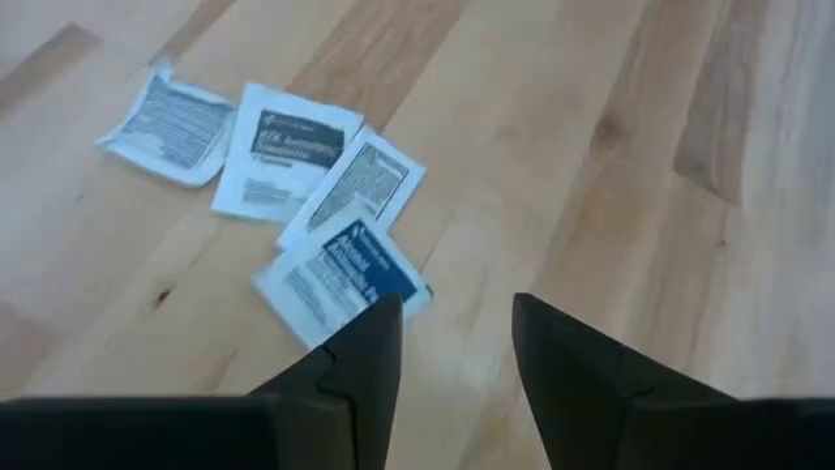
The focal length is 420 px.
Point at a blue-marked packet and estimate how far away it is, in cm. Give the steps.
Pixel: (346, 266)
Endpoints: (291, 328), (396, 248)
Size in the image = √((396 − 291)² + (328 − 248)²) = 132 px
Physical size ≈ 4.9 cm
Distance = focal length × physical size ÷ size in the image = 420 × 4.9 ÷ 132 = 15.6 cm
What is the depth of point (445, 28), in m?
0.208
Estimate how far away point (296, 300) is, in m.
0.152
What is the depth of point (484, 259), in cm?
17.3
